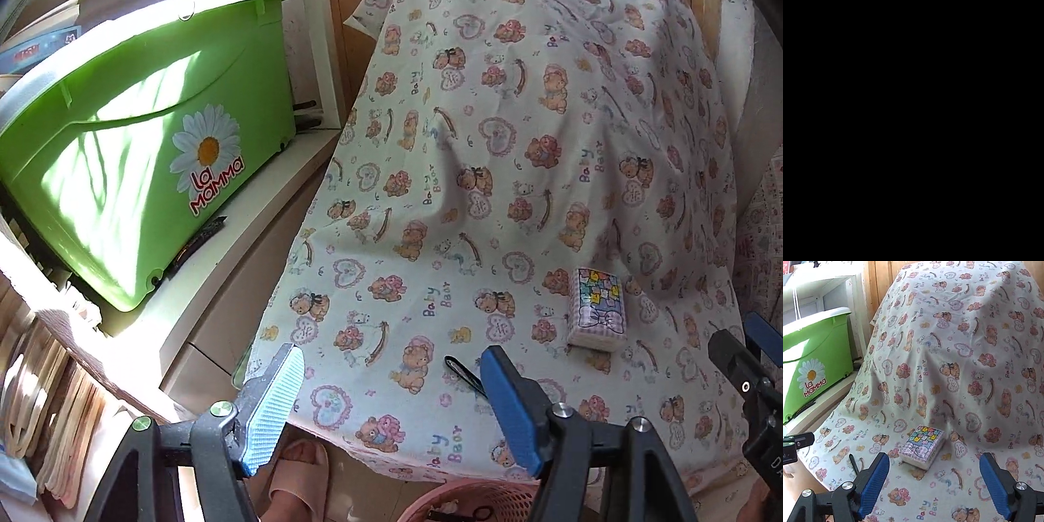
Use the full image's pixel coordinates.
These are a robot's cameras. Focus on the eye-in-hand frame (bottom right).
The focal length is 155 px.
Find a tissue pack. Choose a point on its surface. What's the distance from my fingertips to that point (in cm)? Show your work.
Where the fingertips would meet: at (935, 456), depth: about 12.9 cm
Tissue pack: at (922, 447), depth: about 23.7 cm
Ahead = object depth - fingertip depth = 23.7 - 12.9 = 10.8 cm
Right of the fingertips: about -2.1 cm
Down from the fingertips: about 1.5 cm
Total distance = sqrt(ahead^2 + right^2 + down^2) = sqrt(10.8^2 + (-2.1)^2 + 1.5^2) = 11.1 cm
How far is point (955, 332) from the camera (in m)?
0.258
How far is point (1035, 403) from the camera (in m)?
0.253
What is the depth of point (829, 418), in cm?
34.8
